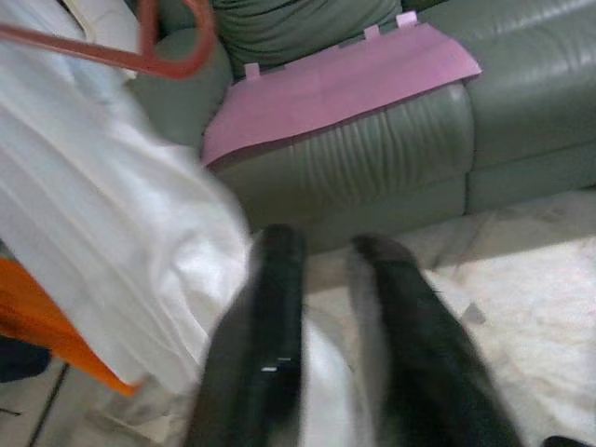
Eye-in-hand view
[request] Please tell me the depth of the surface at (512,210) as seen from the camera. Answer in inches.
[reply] 36.4 inches
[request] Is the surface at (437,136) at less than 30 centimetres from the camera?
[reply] no
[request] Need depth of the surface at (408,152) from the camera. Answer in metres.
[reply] 0.712 metres
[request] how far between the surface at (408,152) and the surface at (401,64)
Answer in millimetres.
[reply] 216 millimetres
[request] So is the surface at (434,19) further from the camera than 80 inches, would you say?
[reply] no
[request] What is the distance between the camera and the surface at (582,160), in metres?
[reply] 0.796 metres
